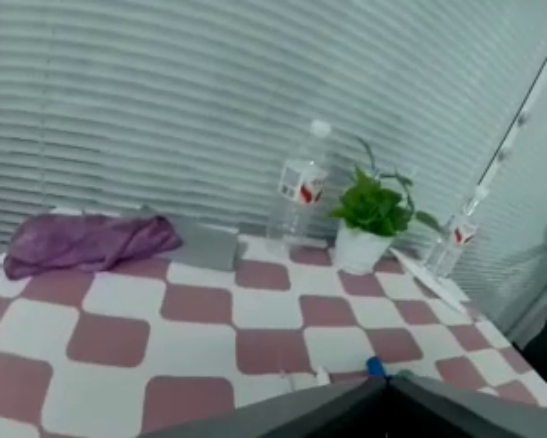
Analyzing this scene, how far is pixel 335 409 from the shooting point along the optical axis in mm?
72

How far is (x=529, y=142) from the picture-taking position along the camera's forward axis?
0.519m

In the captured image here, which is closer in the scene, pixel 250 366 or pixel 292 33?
pixel 250 366

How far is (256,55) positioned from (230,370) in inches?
16.93

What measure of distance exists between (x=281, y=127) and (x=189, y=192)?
196 millimetres

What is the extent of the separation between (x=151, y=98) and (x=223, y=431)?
46.7 cm

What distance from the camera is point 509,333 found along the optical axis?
122.7 centimetres

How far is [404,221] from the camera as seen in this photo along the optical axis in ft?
1.501

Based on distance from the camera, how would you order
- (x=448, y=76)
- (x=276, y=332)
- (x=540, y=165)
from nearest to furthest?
(x=276, y=332), (x=448, y=76), (x=540, y=165)

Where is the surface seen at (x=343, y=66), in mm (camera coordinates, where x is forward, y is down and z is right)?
(427, -261, 101)

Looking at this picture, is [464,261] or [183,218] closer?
[183,218]

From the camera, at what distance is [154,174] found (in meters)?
0.488

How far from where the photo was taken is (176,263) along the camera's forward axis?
418 millimetres

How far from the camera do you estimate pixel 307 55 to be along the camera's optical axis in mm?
417

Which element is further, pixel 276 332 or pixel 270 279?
pixel 270 279

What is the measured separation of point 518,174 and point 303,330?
0.755m

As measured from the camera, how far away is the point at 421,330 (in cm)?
37.8

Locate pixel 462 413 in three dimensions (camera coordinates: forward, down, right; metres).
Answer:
(0.054, 0.058, 0.050)

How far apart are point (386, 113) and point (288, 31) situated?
225 mm

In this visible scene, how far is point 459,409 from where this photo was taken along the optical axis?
5.6 cm

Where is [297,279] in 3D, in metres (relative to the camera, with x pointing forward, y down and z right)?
(0.444, 0.098, 0.037)

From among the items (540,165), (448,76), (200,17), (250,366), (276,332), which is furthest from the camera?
(540,165)

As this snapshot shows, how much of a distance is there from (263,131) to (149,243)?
0.822 feet
